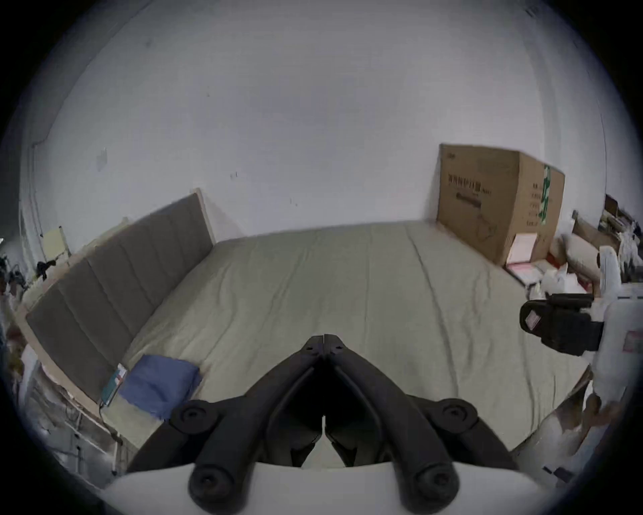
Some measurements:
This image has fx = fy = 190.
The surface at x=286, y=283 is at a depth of 673 millimeters.
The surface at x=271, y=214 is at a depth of 1116 millimeters.
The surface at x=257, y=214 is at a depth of 1114 millimeters.
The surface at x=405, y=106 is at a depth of 778 millimeters.
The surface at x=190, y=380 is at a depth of 332 millimeters.
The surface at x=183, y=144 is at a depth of 848 millimeters.
